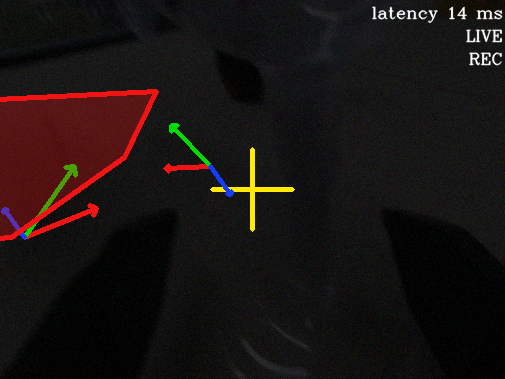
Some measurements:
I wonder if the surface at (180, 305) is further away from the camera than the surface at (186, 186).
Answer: No.
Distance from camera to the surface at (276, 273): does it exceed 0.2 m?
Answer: No.
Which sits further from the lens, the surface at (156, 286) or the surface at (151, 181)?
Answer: surface at (151, 181)
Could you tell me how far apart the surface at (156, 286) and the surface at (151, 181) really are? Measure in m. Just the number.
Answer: 0.112
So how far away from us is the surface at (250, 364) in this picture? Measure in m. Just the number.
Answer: 0.095
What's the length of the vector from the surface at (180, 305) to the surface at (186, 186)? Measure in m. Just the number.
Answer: 0.076
